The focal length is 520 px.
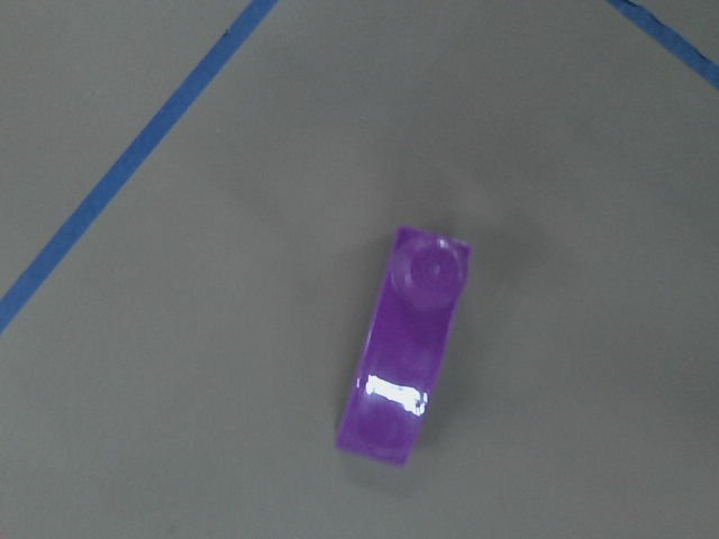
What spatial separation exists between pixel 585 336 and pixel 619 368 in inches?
0.87

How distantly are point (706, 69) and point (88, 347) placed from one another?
0.327 m

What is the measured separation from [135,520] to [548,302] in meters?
0.216

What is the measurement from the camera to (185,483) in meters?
0.239

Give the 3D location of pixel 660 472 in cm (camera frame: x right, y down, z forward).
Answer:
(14.1, 9.4, 24.5)

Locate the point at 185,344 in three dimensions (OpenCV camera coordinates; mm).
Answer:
(-81, 33, 243)

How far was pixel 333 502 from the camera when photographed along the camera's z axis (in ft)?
0.788

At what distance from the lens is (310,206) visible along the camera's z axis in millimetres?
248

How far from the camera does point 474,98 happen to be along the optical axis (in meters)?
0.253

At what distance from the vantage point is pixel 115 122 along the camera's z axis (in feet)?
0.813

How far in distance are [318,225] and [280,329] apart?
0.172 ft

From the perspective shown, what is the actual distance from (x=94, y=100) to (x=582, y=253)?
0.244 metres

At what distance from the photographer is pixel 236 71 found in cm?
25.1

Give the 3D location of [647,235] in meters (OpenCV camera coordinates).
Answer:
(0.139, -0.018, 0.252)

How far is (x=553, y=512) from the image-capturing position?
243 millimetres

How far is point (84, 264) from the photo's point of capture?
0.800 ft

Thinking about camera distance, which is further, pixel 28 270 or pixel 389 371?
pixel 28 270

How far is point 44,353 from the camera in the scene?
241mm

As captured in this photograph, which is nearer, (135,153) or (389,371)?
(389,371)

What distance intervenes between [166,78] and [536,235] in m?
0.192
